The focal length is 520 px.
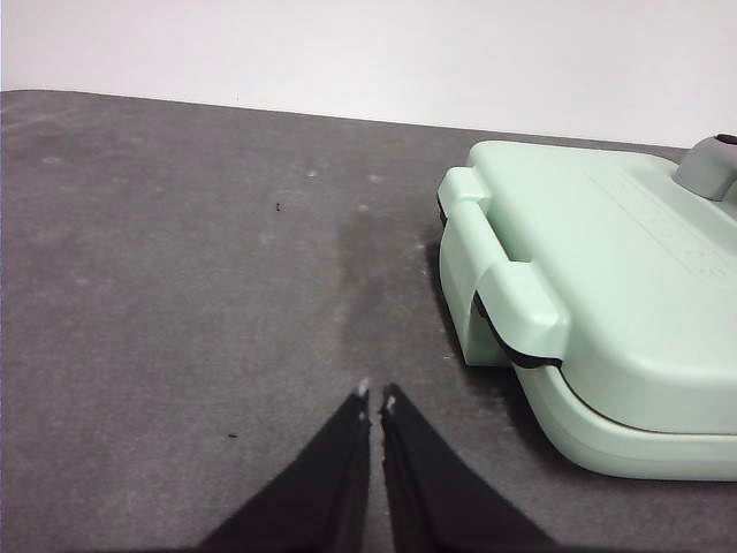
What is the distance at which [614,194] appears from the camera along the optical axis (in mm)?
327

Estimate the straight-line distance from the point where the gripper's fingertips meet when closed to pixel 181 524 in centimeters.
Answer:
14.0

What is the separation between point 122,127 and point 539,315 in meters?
0.516

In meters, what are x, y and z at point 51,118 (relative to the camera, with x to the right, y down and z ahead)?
(-0.351, -0.172, 0.566)

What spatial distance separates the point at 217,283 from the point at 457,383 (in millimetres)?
171

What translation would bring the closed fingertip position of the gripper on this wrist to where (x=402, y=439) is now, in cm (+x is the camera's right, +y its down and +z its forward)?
(0.3, -0.1, -3.0)

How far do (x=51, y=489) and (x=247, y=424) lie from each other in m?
0.084

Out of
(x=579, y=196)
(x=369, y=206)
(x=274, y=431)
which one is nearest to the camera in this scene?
(x=274, y=431)

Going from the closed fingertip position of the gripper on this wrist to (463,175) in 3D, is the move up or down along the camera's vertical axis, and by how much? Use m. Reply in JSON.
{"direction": "up", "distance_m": 0.098}

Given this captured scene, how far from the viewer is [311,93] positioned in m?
0.672

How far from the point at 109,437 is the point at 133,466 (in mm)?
21

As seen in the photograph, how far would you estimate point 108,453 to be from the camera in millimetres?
236

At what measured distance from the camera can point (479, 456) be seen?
259 mm

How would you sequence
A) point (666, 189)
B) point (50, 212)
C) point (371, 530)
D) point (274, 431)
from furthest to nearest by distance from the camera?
point (50, 212), point (666, 189), point (274, 431), point (371, 530)

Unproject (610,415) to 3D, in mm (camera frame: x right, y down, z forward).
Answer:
(94, 56, 211)

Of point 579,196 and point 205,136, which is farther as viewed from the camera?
point 205,136

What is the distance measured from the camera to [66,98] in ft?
2.049

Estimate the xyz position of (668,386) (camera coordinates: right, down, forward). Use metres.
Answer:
(0.110, 0.041, 0.199)

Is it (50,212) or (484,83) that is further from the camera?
(484,83)

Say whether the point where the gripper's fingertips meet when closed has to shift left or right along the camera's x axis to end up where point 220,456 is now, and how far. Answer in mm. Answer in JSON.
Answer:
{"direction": "left", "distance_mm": 73}

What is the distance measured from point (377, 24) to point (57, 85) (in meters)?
0.394

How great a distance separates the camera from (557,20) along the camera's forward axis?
2.145ft

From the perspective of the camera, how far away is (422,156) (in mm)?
604

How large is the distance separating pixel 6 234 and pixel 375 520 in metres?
0.325

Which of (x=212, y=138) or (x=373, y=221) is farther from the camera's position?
(x=212, y=138)

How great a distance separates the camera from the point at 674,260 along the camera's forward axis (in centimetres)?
26.0

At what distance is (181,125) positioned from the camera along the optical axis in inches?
23.49
